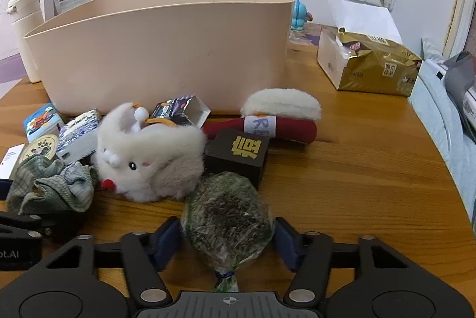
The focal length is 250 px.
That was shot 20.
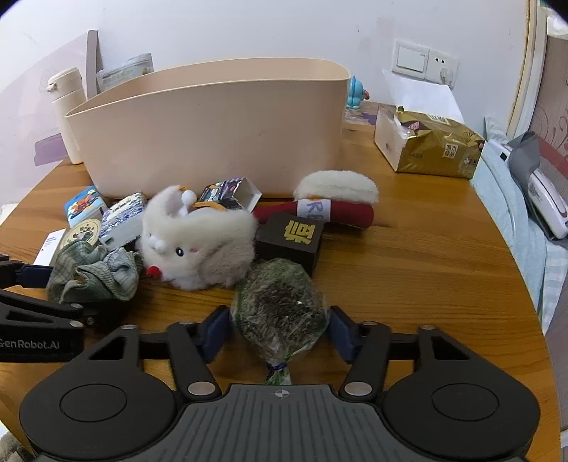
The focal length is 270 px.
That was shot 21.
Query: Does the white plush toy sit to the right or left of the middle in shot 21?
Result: left
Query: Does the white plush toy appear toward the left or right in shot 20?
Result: left
